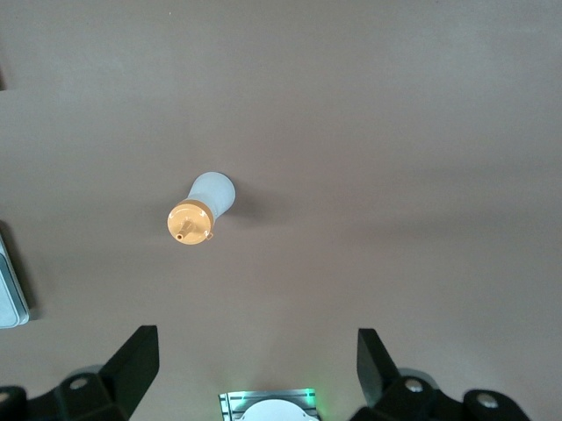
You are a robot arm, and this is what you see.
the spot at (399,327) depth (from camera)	0.640 meters
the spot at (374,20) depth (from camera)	0.484 meters
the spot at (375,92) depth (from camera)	0.513 meters
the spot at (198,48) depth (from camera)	0.498 meters
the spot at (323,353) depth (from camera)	0.660 meters
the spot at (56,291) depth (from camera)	0.626 meters
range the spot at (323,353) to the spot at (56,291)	0.517 meters
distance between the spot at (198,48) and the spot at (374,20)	0.258 meters
